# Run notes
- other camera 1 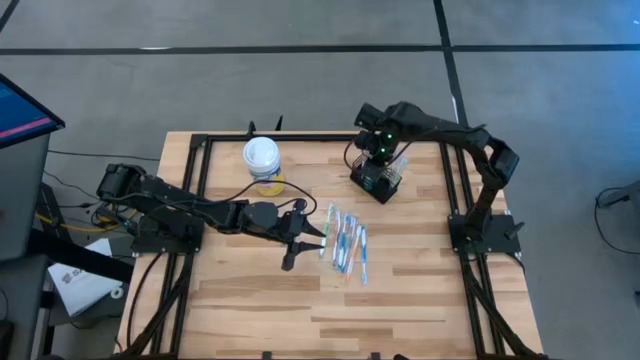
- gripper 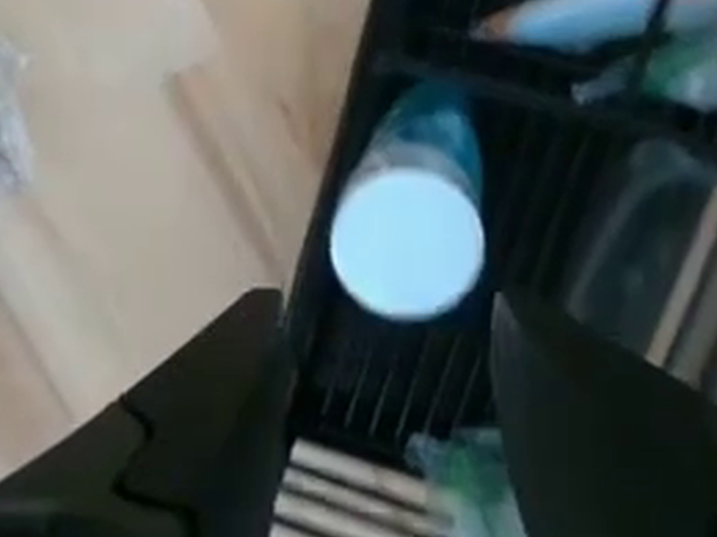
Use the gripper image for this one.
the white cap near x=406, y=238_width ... 2.2 cm.
